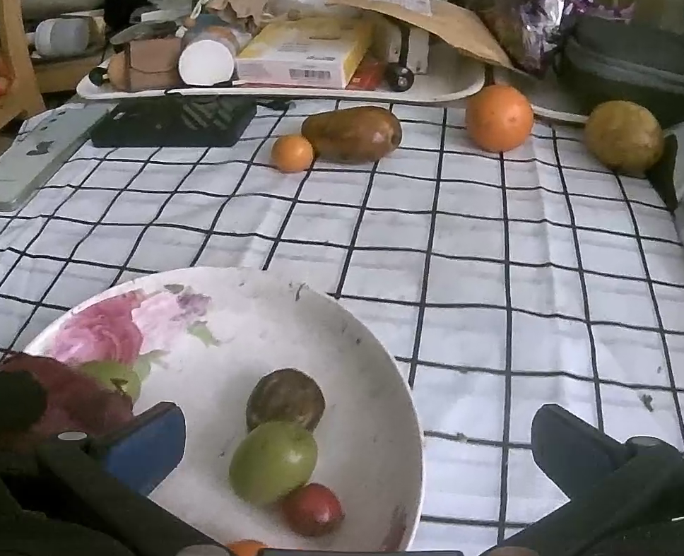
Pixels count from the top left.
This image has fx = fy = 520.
Please report the distance between the lens and the surface at column 668, row 294. In millimeters, please.
277 mm.
Please report the distance between the lens and the surface at column 307, row 325. In millimeters, please.
249 mm.
Please report the distance between the lens and the surface at column 333, row 208. In millimeters, please.
350 mm.
Please report the distance between the lens and the surface at column 193, row 219. In millimeters, please.
349 mm.
Please report the distance between the lens and the surface at column 65, row 164. In millimeters, please.
422 mm.
